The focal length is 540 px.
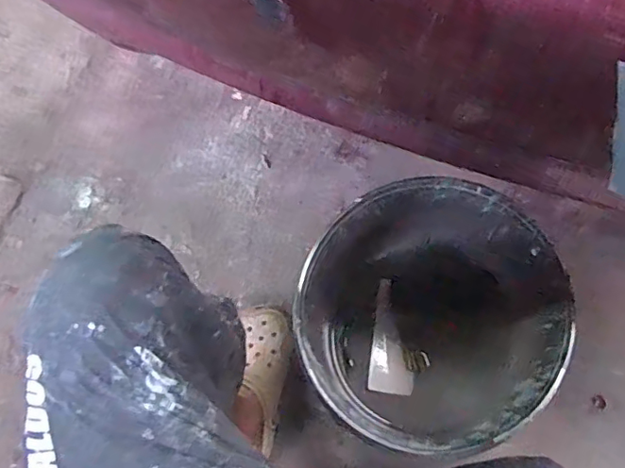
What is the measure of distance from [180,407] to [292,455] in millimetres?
393

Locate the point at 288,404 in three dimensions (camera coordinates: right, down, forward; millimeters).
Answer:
(-34, 263, 830)

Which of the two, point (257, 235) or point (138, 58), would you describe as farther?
point (138, 58)

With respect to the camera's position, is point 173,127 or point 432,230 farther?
point 173,127

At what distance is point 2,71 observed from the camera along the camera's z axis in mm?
1078

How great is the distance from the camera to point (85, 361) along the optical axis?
44.9 cm

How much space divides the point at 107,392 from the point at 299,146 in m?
0.627

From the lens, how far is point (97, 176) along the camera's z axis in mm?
1021

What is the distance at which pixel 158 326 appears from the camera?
471 millimetres

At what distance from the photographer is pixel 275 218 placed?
0.948 meters

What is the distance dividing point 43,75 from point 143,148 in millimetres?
239

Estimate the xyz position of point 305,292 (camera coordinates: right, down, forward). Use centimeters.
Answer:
(-0.5, 6.5, 59.2)

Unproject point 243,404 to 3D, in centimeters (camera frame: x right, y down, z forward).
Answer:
(-9.4, 24.0, 76.6)

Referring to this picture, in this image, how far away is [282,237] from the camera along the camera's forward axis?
0.937 metres

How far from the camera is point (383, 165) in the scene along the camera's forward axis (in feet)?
3.030

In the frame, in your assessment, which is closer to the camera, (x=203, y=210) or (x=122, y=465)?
(x=122, y=465)

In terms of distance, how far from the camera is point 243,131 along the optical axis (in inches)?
40.08

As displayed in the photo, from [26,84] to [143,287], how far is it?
788 millimetres

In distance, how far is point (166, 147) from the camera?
1021 millimetres

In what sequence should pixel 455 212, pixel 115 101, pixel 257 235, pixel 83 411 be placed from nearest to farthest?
pixel 83 411 < pixel 455 212 < pixel 257 235 < pixel 115 101

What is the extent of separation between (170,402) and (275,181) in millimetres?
554

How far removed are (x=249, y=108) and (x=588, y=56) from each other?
797mm

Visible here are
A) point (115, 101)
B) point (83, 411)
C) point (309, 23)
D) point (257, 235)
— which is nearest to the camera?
point (309, 23)
